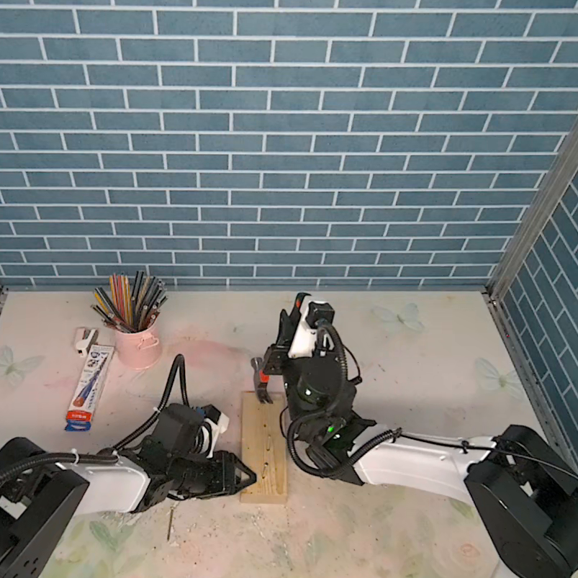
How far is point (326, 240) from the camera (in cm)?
116.4
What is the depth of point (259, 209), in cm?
110.2
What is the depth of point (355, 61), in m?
0.88
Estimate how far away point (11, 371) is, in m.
1.09
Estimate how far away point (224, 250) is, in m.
1.19
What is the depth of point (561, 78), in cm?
90.3
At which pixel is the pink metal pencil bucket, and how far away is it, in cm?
(137, 350), 103.2 cm
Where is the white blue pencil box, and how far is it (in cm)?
(81, 409), 100.9 cm
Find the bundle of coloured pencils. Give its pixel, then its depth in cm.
(124, 304), 104.4 cm
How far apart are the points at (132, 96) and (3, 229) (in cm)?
42.8
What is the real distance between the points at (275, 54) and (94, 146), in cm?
36.7
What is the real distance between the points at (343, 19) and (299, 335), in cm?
50.4
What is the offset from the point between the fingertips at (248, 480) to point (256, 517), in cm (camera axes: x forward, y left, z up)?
-1.2, -1.3, -6.0
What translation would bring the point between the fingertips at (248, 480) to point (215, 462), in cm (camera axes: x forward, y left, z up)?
-7.3, 5.5, 4.8
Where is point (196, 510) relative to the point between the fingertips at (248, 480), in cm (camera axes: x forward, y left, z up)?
0.3, 9.0, -5.3
